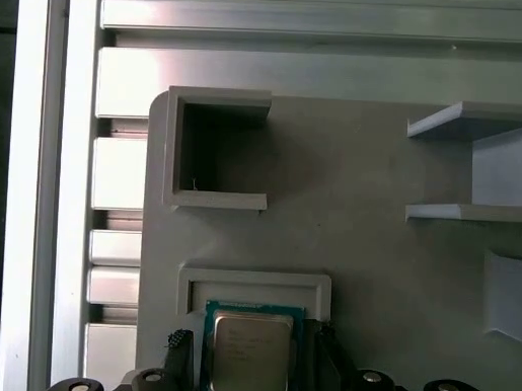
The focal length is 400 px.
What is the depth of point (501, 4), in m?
0.175
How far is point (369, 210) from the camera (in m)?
0.165
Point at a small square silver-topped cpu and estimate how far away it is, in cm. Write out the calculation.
Location: (252, 342)
Endpoints: (212, 353), (290, 359)
Span in the image = √((290 - 212)² + (359 - 353)²) = 78 px
Physical span ≈ 2.9 cm
Distance from the camera = focal length · physical span / span in the image = 400 · 2.9 / 78 = 14.9 cm
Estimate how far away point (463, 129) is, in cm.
14.5
